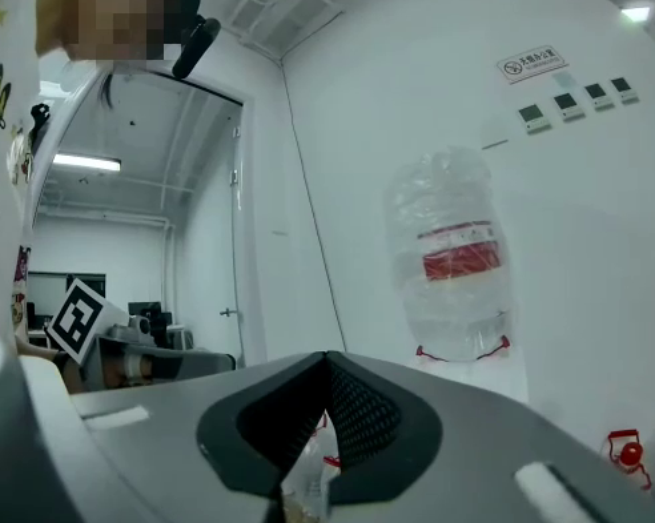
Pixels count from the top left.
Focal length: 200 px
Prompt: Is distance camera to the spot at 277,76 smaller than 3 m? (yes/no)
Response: Yes.

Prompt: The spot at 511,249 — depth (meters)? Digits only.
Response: 0.439

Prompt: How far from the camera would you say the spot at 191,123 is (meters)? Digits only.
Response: 2.013

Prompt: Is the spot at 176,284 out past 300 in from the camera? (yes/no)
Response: No.

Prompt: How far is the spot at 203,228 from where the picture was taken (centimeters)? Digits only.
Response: 241.9

